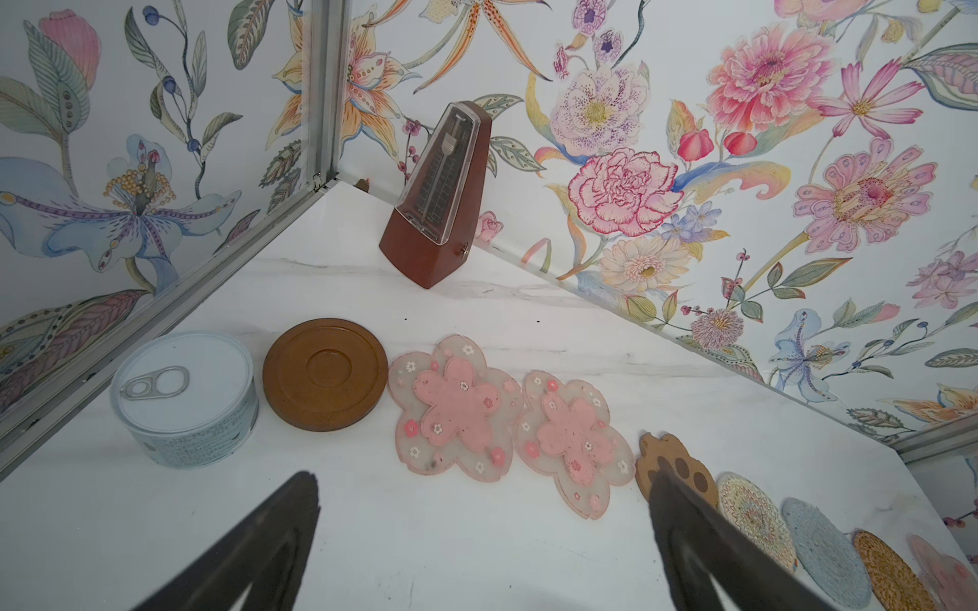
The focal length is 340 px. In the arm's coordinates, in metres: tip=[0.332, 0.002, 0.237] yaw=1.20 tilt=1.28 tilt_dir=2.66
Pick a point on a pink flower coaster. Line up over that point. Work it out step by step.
Pink flower coaster: at (568, 444)
Where the gripper would land: (367, 603)
Error right in the image ≈ 0.191 m
Error up in the image ≈ 0.134 m
Image right, in the arm's axes = (cos(yaw), sin(yaw)) = (cos(1.20), sin(1.20)) = (0.362, 0.932)
Image up, in the arm's axes = (-sin(yaw), cos(yaw)) = (-0.932, 0.362)
Move = error right * image right + error up * image up = 0.191 * (0.362, 0.932) + 0.134 * (-0.932, 0.362) = (-0.056, 0.227) m
Goal = tip + move = (0.332, 0.002) + (-0.056, 0.227) = (0.276, 0.229) m
Distance to move = sqrt((-0.056)^2 + 0.227^2) = 0.234 m
Lined up before the move (within 0.02 m)? 0.234 >= 0.02, so no
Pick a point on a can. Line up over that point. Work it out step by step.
Can: at (185, 397)
Where the gripper would land: (367, 603)
Error right in the image ≈ -0.147 m
Error up in the image ≈ 0.089 m
Image right, in the arm's axes = (cos(yaw), sin(yaw)) = (cos(1.20), sin(1.20)) = (0.362, 0.932)
Image up, in the arm's axes = (-sin(yaw), cos(yaw)) = (-0.932, 0.362)
Move = error right * image right + error up * image up = -0.147 * (0.362, 0.932) + 0.089 * (-0.932, 0.362) = (-0.136, -0.105) m
Goal = tip + move = (0.332, 0.002) + (-0.136, -0.105) = (0.196, -0.103) m
Distance to move = sqrt((-0.136)^2 + (-0.105)^2) = 0.172 m
Lined up before the move (within 0.02 m)? 0.172 >= 0.02, so no
